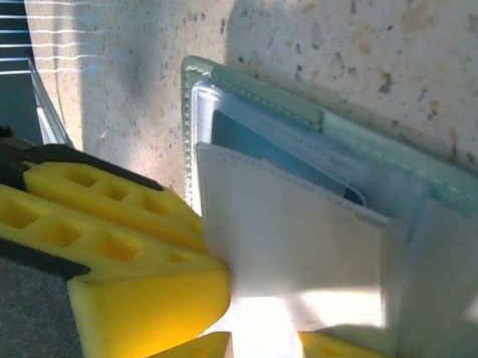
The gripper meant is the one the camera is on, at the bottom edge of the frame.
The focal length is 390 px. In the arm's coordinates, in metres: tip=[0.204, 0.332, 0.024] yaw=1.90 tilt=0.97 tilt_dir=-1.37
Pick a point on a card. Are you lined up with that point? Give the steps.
Card: at (267, 146)
Where the gripper would land if lowered straight down: (292, 338)
Offset right in the picture ~ -0.014 m
Offset up in the picture ~ 0.045 m
Picture right, in the arm's axes = (cos(yaw), sin(yaw)) = (cos(1.90), sin(1.90)) = (-0.323, 0.946)
Picture up, in the arm's axes = (-sin(yaw), cos(yaw)) = (-0.946, -0.323)
Move = offset right * picture right + offset up * picture up = -0.014 * (-0.323, 0.946) + 0.045 * (-0.946, -0.323) = (-0.038, -0.028) m
Target = tip + move = (0.204, 0.332) + (-0.038, -0.028) = (0.166, 0.304) m
Distance to move = sqrt((-0.038)**2 + (-0.028)**2) = 0.047 m
Lined up (within 0.02 m)? 0.047 >= 0.02, so no
